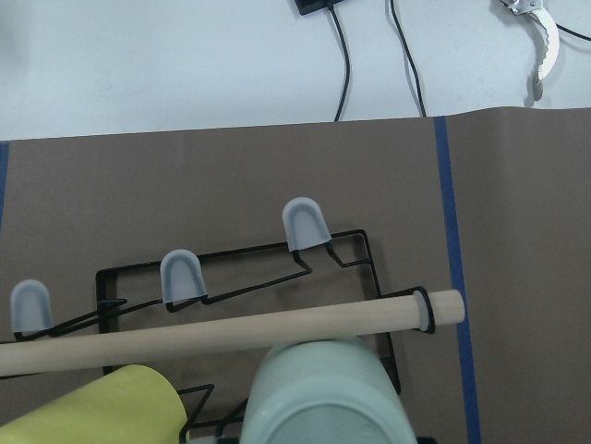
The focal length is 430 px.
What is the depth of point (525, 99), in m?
0.494
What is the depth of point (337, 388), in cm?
16.0
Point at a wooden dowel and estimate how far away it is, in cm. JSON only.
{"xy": [392, 314], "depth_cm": 19.5}
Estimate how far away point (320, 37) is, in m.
0.523
